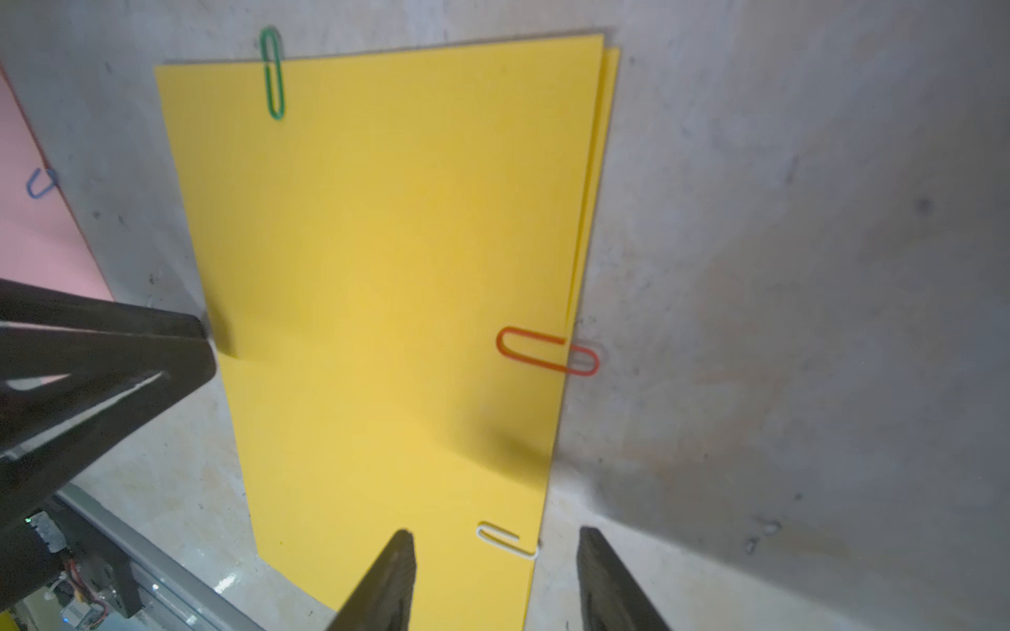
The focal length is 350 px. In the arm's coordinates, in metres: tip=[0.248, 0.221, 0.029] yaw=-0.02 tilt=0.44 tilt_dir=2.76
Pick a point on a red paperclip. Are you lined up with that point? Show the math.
Red paperclip: at (506, 351)
Where the gripper would land: (524, 491)
Gap right in the image: about -0.006 m
Gap up in the image: about 0.043 m
Image right, in the arm's axes = (cos(yaw), sin(yaw)) = (cos(-0.02), sin(-0.02)) = (1.000, -0.020)
Image up, in the arm's axes = (-sin(yaw), cos(yaw)) = (0.020, 1.000)
Move = gap right * image right + gap up * image up = -0.006 * (1.000, -0.020) + 0.043 * (0.020, 1.000) = (-0.005, 0.043) m
Goal = tip + move = (0.248, 0.221) + (-0.005, 0.043) = (0.243, 0.264) m
Length of the move = sqrt((-0.005)^2 + 0.043^2) = 0.043 m
Lined up (within 0.02 m)? 0.043 >= 0.02, so no
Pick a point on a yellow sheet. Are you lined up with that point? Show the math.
Yellow sheet: at (391, 217)
Where the gripper would land: (524, 491)
Gap right in the image: about -0.042 m
Gap up in the image: about 0.076 m
Image right, in the arm's axes = (cos(yaw), sin(yaw)) = (cos(-0.02), sin(-0.02)) = (1.000, -0.020)
Image up, in the arm's axes = (-sin(yaw), cos(yaw)) = (0.020, 1.000)
Move = gap right * image right + gap up * image up = -0.042 * (1.000, -0.020) + 0.076 * (0.020, 1.000) = (-0.040, 0.077) m
Goal = tip + move = (0.248, 0.221) + (-0.040, 0.077) = (0.208, 0.298) m
Length of the move = sqrt((-0.040)^2 + 0.077^2) = 0.087 m
Lined up (within 0.02 m)? 0.087 >= 0.02, so no
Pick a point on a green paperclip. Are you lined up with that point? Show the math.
Green paperclip: at (268, 31)
Where the gripper would land: (524, 491)
Gap right in the image: about -0.077 m
Gap up in the image: about 0.121 m
Image right, in the arm's axes = (cos(yaw), sin(yaw)) = (cos(-0.02), sin(-0.02)) = (1.000, -0.020)
Image up, in the arm's axes = (-sin(yaw), cos(yaw)) = (0.020, 1.000)
Move = gap right * image right + gap up * image up = -0.077 * (1.000, -0.020) + 0.121 * (0.020, 1.000) = (-0.075, 0.123) m
Goal = tip + move = (0.248, 0.221) + (-0.075, 0.123) = (0.173, 0.344) m
Length of the move = sqrt((-0.075)^2 + 0.123^2) = 0.144 m
Lined up (within 0.02 m)? 0.144 >= 0.02, so no
